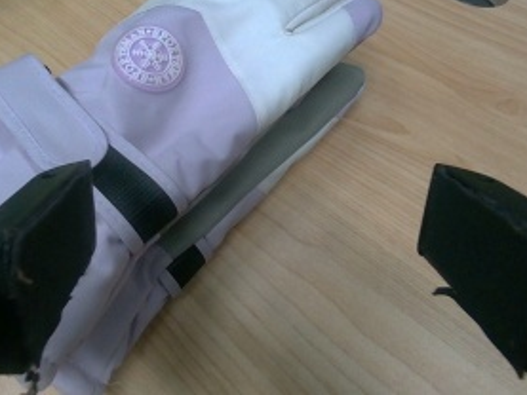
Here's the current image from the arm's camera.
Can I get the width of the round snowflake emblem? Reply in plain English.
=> Probably around 27 mm.
